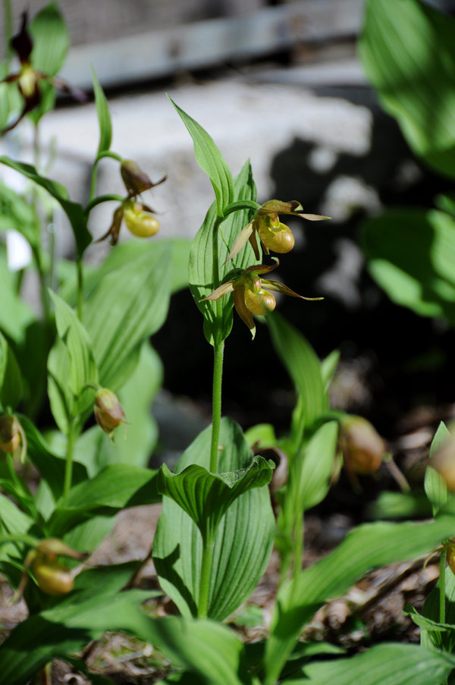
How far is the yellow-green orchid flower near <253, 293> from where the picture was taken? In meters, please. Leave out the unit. 0.501
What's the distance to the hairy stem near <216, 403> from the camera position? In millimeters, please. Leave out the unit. 522
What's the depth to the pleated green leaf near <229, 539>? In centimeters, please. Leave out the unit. 57.8
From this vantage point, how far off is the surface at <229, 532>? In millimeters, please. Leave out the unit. 580
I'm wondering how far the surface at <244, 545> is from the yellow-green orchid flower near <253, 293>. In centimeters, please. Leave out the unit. 16.5
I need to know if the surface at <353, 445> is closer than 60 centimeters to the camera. yes
